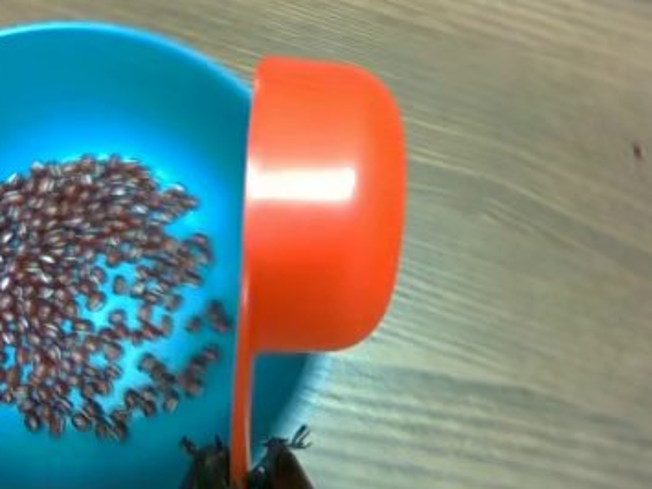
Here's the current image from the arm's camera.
Prompt: Distance from camera: which is greater, pixel x=318, y=458 or pixel x=98, y=381?
Response: pixel x=318, y=458

Prompt: Measure how far pixel x=83, y=392 and pixel x=590, y=17 are from each other. Report lengths in mm. Leave out the unit.
Response: 350

Prompt: For my depth test, please say which of pixel x=83, y=392 and pixel x=406, y=223 is the farther object.
Response: pixel x=406, y=223

Prompt: Depth reading at pixel x=590, y=17, in mm? Leave out the unit.
Response: 374

Prompt: What depth does the camera see pixel x=287, y=46 at, in mm? Leave out the unit.
Response: 325

